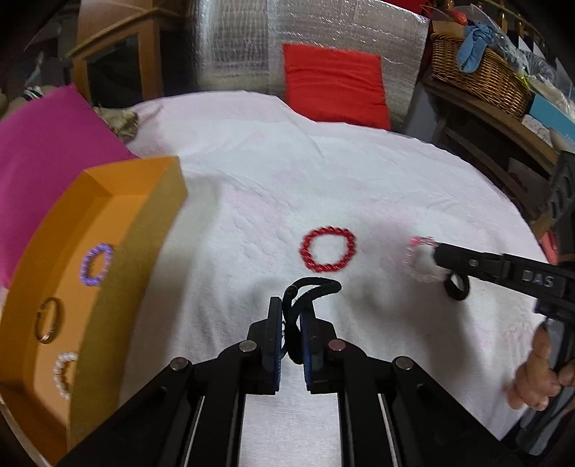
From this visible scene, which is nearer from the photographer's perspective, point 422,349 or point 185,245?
point 422,349

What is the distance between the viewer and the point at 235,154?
38.0cm

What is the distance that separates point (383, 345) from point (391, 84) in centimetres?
105.0

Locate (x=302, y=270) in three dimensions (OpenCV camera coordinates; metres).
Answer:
(0.015, 0.024, 0.216)

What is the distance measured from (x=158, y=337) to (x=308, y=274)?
15.3cm

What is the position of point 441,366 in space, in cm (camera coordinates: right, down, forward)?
(14.4, 11.2, 14.6)

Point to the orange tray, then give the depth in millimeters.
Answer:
(107, 287), 127 millimeters

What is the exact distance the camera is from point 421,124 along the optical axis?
879mm

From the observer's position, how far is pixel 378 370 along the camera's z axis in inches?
2.67

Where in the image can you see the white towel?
[251,179]

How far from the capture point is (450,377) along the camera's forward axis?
138 mm

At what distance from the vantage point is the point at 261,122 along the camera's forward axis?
432 millimetres

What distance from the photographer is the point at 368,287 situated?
0.21m

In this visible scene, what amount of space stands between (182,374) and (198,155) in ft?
1.39

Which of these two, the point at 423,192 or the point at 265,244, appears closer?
the point at 265,244

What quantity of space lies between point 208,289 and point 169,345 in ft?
0.21

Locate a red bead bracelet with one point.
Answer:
[329,249]

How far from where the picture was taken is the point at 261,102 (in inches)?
18.28

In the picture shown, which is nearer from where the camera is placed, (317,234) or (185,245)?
(185,245)

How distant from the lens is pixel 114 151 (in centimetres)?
29.6

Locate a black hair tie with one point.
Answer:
(308, 291)
